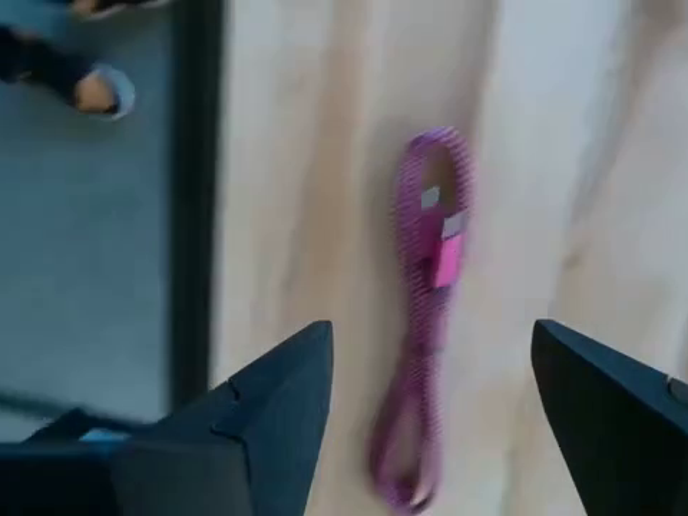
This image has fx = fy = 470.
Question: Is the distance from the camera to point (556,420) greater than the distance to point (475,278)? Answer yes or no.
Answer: No

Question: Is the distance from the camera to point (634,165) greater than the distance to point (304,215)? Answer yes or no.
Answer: No

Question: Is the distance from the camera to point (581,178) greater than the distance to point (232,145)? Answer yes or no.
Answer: No

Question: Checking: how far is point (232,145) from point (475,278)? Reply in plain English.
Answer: Taking depth into account, point (232,145) and point (475,278) are 107 millimetres apart.

